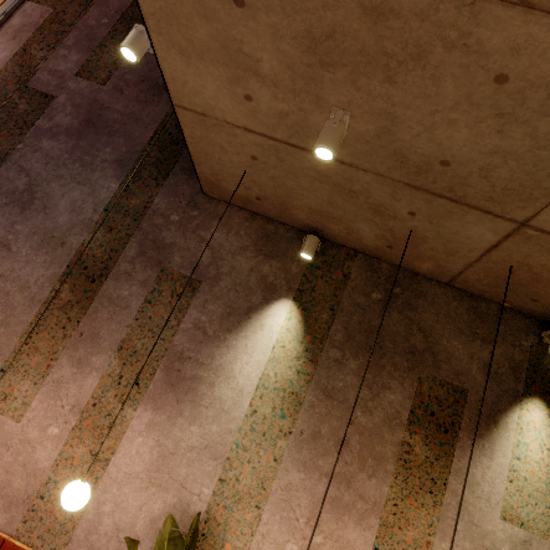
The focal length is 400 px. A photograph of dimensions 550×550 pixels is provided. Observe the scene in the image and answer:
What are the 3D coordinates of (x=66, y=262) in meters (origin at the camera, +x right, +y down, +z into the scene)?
(-2.36, -0.15, 4.54)

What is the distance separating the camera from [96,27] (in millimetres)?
5728

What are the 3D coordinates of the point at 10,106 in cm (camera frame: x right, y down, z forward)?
(-353, -227, 527)

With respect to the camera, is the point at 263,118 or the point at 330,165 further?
the point at 330,165

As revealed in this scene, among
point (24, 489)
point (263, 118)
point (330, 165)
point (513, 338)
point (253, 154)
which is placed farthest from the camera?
point (513, 338)

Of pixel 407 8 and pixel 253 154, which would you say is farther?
pixel 253 154

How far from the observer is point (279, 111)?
2907 mm

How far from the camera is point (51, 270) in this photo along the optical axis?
4514mm

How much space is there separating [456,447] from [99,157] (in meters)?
5.18

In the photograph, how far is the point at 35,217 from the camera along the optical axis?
4728 millimetres

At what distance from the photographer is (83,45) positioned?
18.4 ft

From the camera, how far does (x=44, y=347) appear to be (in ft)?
13.9

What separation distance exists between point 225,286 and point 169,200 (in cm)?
130

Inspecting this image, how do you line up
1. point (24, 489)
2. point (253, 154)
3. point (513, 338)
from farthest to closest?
point (513, 338), point (24, 489), point (253, 154)

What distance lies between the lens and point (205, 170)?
424 centimetres

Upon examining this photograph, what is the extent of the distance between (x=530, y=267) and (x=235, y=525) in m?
3.50

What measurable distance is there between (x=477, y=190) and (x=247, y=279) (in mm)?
2487

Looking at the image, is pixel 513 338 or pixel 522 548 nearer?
pixel 522 548

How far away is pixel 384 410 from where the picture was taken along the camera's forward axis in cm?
400

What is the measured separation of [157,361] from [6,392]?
4.94ft

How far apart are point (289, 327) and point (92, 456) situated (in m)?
2.26

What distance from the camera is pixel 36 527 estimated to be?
3.72 metres

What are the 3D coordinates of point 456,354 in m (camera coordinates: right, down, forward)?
(1.90, 0.82, 4.16)
